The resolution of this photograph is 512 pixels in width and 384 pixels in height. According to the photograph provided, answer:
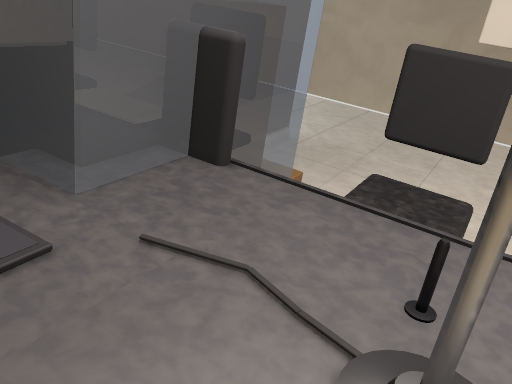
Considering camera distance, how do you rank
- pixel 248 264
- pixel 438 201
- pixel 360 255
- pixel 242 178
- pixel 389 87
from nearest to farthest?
pixel 248 264 → pixel 360 255 → pixel 242 178 → pixel 438 201 → pixel 389 87

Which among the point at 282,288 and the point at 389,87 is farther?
the point at 389,87

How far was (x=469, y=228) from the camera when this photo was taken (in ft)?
10.68

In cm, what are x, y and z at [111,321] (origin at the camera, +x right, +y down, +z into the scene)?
(-24.6, 22.1, 79.7)

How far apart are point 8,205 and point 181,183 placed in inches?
17.85

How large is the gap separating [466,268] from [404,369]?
0.25 metres

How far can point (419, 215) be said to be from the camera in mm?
1988

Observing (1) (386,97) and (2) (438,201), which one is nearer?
(2) (438,201)

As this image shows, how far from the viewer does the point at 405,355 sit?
79.7cm

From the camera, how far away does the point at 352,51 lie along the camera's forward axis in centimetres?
634.4

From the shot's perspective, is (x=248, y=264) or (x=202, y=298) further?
(x=248, y=264)

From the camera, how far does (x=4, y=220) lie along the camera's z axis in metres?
1.01

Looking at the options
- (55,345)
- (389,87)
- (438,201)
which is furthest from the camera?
(389,87)

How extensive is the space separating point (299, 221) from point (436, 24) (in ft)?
17.69

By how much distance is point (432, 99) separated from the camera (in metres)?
2.13

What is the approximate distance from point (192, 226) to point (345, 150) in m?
3.55

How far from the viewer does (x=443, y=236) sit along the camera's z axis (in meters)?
1.28

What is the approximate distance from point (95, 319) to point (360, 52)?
20.071 feet

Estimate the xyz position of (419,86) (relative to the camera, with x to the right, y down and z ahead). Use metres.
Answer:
(0.748, -0.483, 2.141)

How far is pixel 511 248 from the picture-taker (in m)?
3.06

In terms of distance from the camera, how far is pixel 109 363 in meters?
0.71

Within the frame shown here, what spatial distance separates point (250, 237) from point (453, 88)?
1412 mm

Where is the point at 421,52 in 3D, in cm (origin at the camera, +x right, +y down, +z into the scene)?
(74.2, -62.5, 209.7)
